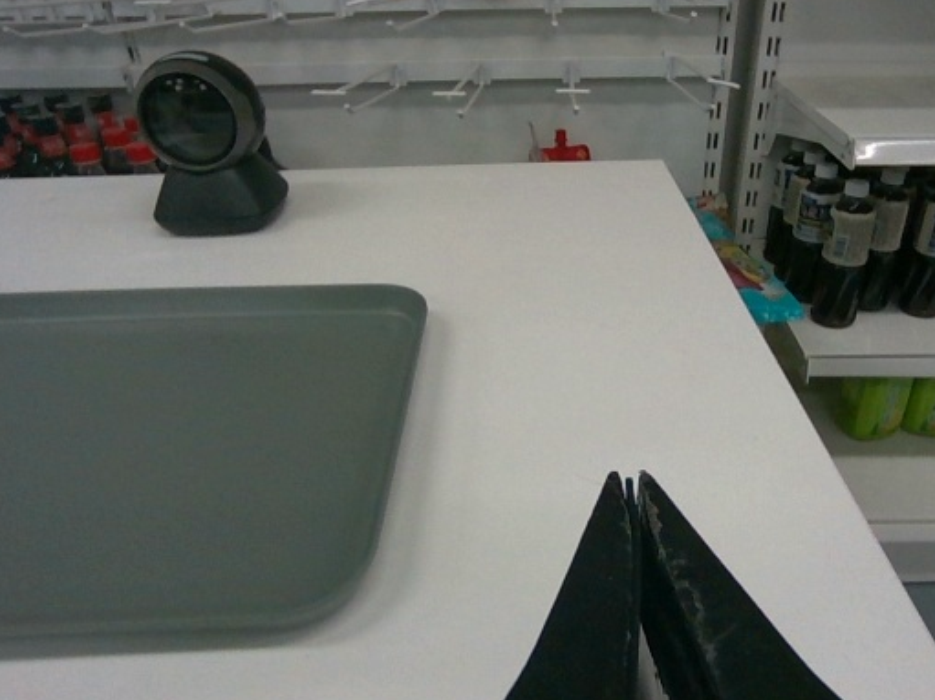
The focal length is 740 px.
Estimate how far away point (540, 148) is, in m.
1.162
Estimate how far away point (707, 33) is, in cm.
109.9
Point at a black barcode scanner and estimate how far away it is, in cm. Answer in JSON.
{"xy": [205, 141], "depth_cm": 57.5}
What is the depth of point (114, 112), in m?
1.119
